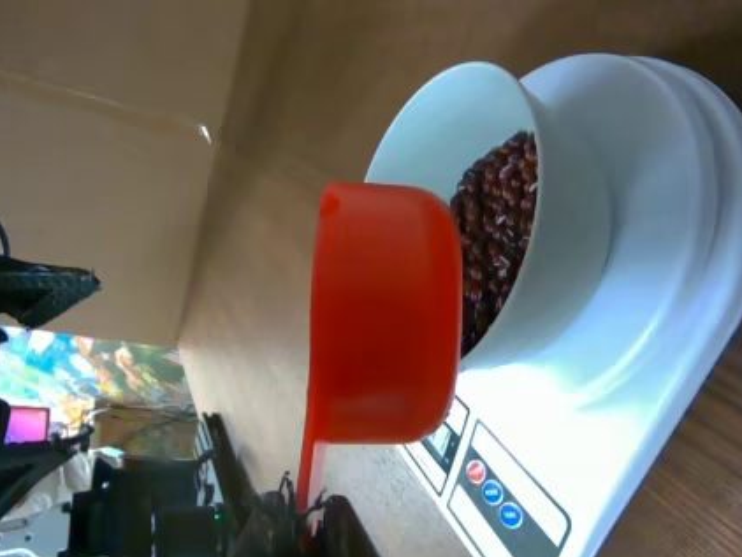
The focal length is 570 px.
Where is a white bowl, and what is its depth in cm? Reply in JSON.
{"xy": [470, 108], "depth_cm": 23.0}
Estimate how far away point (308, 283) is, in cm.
53.5
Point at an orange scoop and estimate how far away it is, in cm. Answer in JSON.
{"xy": [387, 245], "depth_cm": 10.3}
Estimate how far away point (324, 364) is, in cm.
10.1
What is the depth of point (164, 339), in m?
1.081
